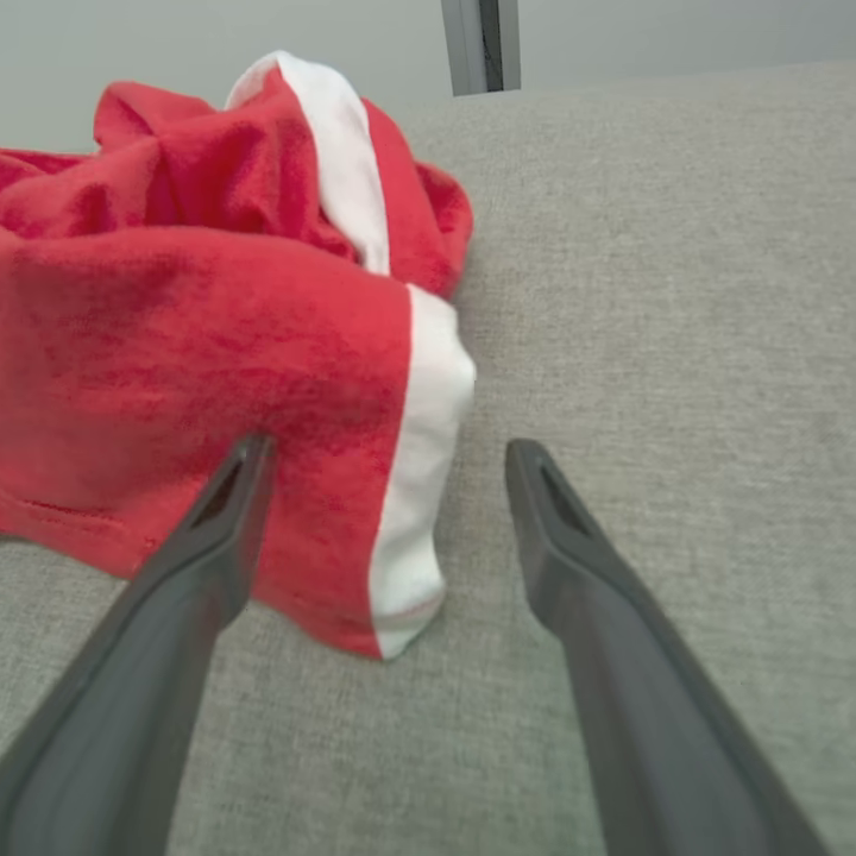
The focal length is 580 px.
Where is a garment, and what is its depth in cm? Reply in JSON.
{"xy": [168, 295], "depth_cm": 9.9}
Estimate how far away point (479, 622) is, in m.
0.114
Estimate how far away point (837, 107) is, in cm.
23.2
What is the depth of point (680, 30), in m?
0.530
